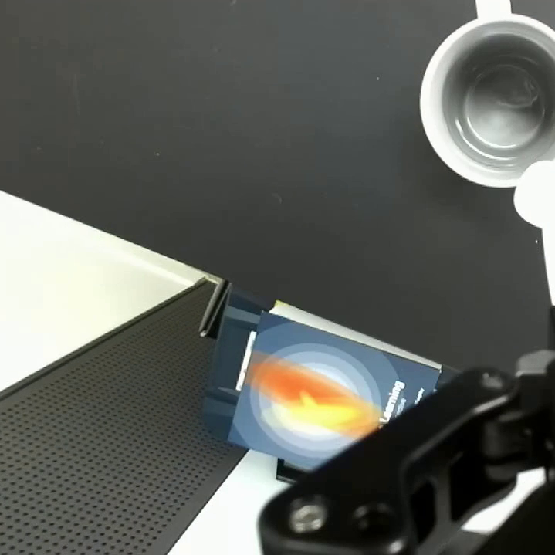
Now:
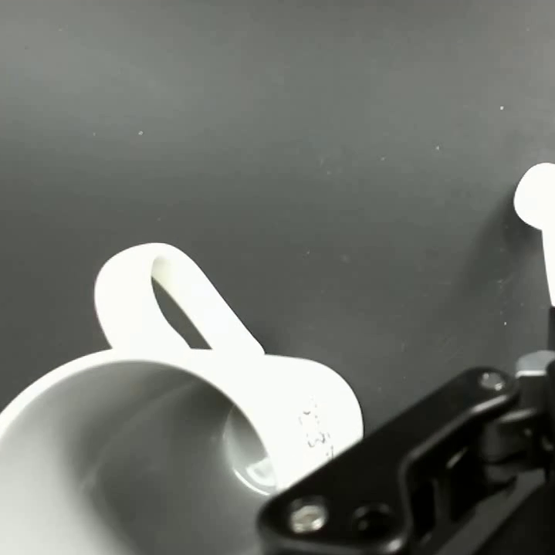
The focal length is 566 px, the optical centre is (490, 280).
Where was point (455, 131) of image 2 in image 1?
out of view
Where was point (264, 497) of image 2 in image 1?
[486, 144]
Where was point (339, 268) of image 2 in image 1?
out of view
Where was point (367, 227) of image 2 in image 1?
out of view
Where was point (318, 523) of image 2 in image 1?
on the gripper
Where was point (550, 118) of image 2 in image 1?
out of view
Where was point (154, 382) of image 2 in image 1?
[477, 46]
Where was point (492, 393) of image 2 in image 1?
on the gripper
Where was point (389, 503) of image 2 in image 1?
on the gripper
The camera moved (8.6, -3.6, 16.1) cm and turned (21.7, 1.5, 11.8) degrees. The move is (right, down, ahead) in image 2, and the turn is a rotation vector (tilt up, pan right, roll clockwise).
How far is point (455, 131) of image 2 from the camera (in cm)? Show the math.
In image 1: out of view, so can't triangulate
Estimated depth ≈ 28.8 cm
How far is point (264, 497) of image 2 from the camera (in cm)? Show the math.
In image 1: (486, 144)
Lens distortion: small
Without the rotation = (486, 144) rotated by (-21.7, -1.5, -11.8) degrees = (466, 365)
Shift in x = 466 − 264 = 202 px
Pixels from centre = 466 − 490 = -24 px
Depth = (focal length × move right − pixels from centre × move ahead) / shift = (566 × 8.6 − (-24) × 16.1) / 202 = (4867.6 − (-386.4)) / 202 = 5254 / 202 = 26.0 cm
